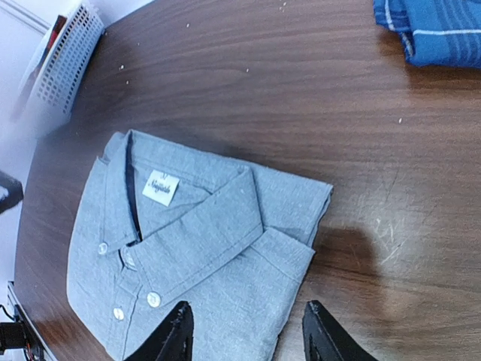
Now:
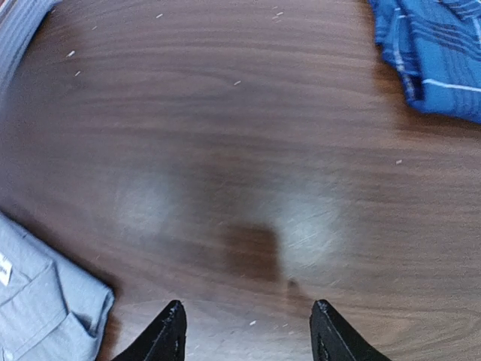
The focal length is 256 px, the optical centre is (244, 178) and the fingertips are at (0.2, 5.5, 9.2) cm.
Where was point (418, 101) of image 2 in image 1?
[414, 55]
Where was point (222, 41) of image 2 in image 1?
[235, 38]
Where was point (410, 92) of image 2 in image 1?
[409, 50]
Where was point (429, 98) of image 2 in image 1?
[418, 49]
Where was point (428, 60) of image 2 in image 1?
[415, 12]
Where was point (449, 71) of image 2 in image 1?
[442, 18]
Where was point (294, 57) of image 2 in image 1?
[296, 39]
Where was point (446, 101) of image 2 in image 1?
[441, 49]
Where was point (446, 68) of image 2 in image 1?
[440, 15]
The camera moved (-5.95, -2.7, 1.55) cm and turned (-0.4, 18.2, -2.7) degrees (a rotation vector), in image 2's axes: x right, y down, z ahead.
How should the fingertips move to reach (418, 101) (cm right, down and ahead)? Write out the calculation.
In image 1: (414, 55)
Lens distortion: large, but it has little effect on this depth
With the camera's turn undone = (414, 55) rotated by (0.4, -18.2, 2.7) degrees = (319, 75)
Shift in x = 319 - 418 = -99 px
Pixels from centre = 319 - 244 = 75 px
Depth = (focal length * move right - pixels from centre * move ahead) / shift = (256 * (-5.95) - 75 * 1.55) / (-99) = (-1523.2 - 116.25) / (-99) = -1639.45 / (-99) = 16.6 cm
Right of the camera ~ 14.1 cm
Down from the camera ~ -6.3 cm
Offset = (right, down, depth) - fingertips = (14.1, -6.3, 16.6) - (0.2, 5.5, 9.2) = (13.9, -11.8, 7.4) cm
Between the fingers? no
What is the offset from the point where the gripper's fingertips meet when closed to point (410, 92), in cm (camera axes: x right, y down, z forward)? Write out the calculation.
In image 1: (409, 50)
Lens distortion: large, but it has little effect on this depth
With the camera's turn undone = (409, 50) rotated by (0.4, -18.2, 2.7) degrees = (316, 70)
Shift in x = 316 - 410 = -94 px
Pixels from centre = 316 - 244 = 72 px
Depth = (focal length * move right - pixels from centre * move ahead) / shift = (256 * (-5.95) - 72 * 1.55) / (-94) = (-1523.2 - 111.6) / (-94) = -1634.8 / (-94) = 17.4 cm
Right of the camera ~ 14.0 cm
Down from the camera ~ -7.2 cm
Offset = (right, down, depth) - fingertips = (14.0, -7.2, 17.4) - (0.2, 5.5, 9.2) = (13.8, -12.7, 8.2) cm
Between the fingers? no
